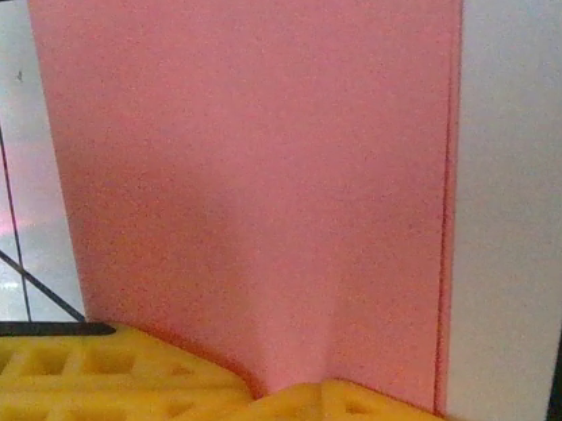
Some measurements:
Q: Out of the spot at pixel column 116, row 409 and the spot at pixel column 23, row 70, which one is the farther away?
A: the spot at pixel column 23, row 70
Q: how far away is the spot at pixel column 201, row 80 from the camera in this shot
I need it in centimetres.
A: 10.1cm
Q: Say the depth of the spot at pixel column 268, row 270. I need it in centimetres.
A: 9.9cm
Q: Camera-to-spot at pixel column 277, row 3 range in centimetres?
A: 8.4cm
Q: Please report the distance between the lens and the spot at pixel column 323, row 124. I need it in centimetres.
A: 8.2cm
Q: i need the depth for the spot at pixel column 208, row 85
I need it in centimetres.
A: 10.0cm
